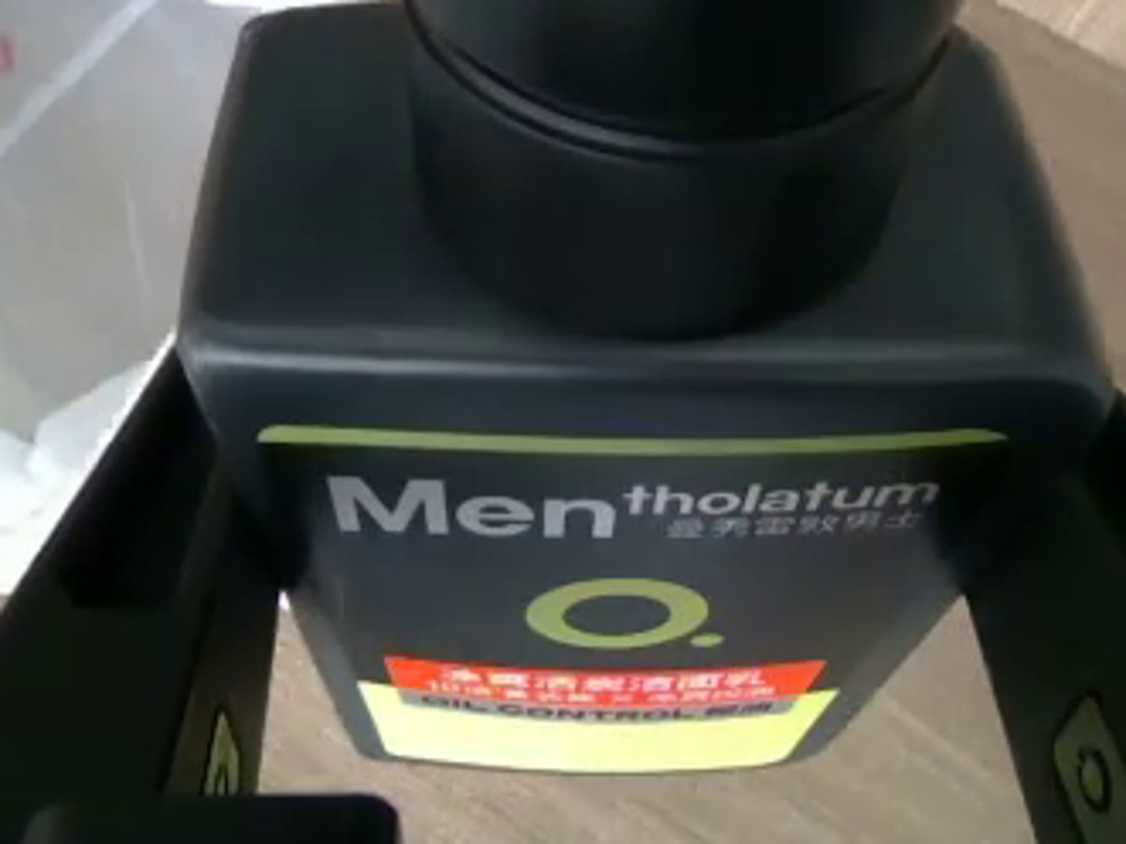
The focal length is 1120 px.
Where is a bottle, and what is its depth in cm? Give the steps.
Position in the image: (637, 338)
Edges: (192, 252), (1044, 196)
Span in pixels = sqrt((1044 - 192)**2 + (252 - 196)**2) = 854 px
Real span ~ 6.5 cm
Distance from the camera = focal length * real span / span in pixels = 1120 * 6.5 / 854 = 8.5 cm
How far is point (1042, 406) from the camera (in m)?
0.080
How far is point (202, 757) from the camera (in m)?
0.077
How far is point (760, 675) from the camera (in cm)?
11.9
